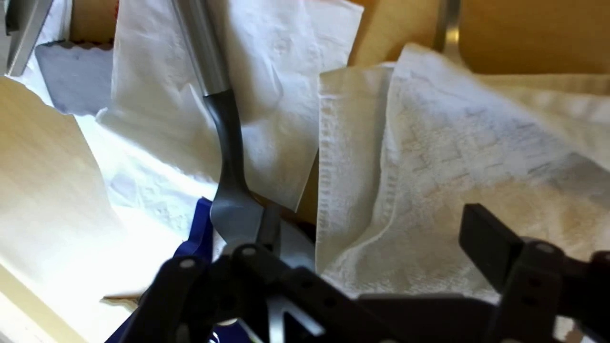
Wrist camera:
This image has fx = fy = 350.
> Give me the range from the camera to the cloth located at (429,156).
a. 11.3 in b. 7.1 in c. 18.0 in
b
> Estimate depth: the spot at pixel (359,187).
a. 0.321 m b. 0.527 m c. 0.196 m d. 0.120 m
c
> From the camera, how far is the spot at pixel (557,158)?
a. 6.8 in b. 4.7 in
a
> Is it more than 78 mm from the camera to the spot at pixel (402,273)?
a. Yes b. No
a
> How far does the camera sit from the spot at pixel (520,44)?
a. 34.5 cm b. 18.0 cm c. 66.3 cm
b
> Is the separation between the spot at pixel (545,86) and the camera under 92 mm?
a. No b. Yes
a
